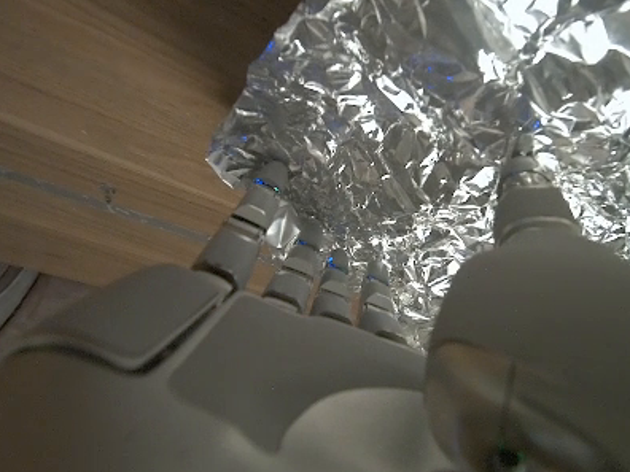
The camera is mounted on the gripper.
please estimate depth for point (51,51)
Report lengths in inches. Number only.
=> 8
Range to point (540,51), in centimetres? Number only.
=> 9
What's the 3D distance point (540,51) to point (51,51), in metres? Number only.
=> 0.23
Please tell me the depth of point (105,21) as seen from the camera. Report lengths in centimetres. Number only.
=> 18
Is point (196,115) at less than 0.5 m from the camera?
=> Yes.
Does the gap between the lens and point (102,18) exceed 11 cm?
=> Yes.
